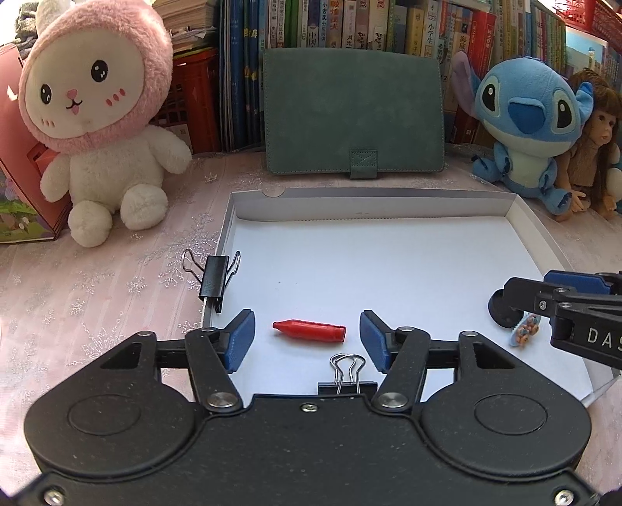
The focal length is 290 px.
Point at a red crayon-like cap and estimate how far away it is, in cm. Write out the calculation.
Location: (309, 330)
Opposite edges: (272, 326), (345, 336)
Apparent size = sqrt((345 - 272)^2 + (336 - 326)^2) = 74 px
True size ≈ 4.6 cm
Distance = focal length * true size / apparent size = 290 * 4.6 / 74 = 18.0 cm
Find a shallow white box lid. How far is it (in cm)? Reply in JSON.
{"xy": [373, 202], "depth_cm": 25.7}
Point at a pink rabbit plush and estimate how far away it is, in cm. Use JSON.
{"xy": [97, 116], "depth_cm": 17.7}
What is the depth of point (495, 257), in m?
0.23
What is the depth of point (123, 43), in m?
0.15
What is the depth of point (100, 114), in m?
0.18
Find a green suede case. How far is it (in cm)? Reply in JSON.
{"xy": [351, 113], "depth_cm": 29.5}
